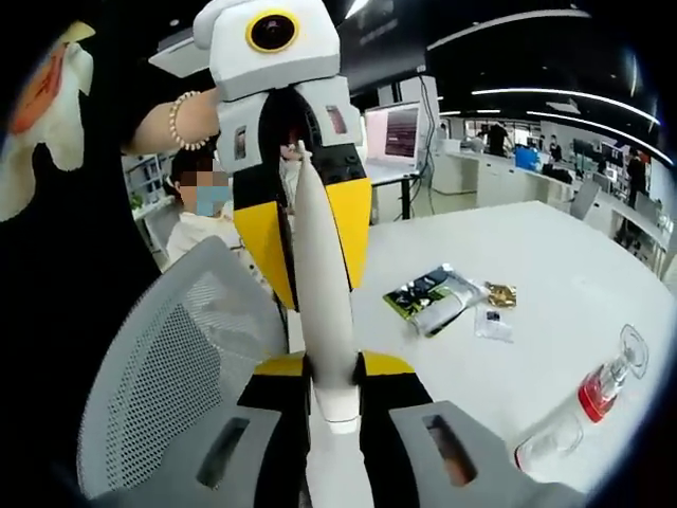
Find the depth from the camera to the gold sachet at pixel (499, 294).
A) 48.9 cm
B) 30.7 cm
B

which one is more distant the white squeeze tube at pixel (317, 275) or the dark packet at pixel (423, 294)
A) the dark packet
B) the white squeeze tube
A

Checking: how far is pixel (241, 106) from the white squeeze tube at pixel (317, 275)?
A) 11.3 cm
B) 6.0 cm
A

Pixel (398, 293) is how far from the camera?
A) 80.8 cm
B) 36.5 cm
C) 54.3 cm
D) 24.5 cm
B

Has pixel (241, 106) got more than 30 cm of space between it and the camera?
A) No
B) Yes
A

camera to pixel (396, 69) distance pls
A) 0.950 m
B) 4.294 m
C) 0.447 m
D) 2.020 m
C

